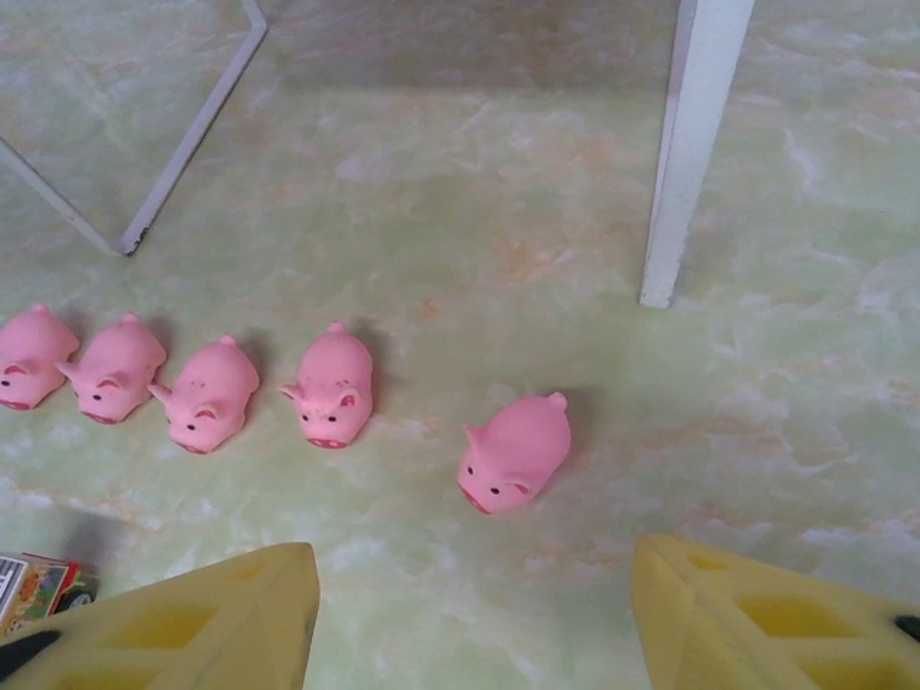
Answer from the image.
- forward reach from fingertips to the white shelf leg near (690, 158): 102 millimetres
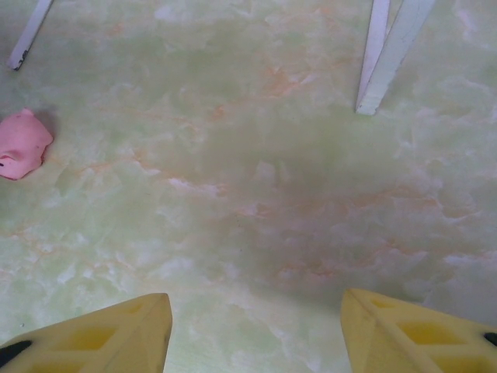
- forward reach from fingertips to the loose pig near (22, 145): 126 millimetres
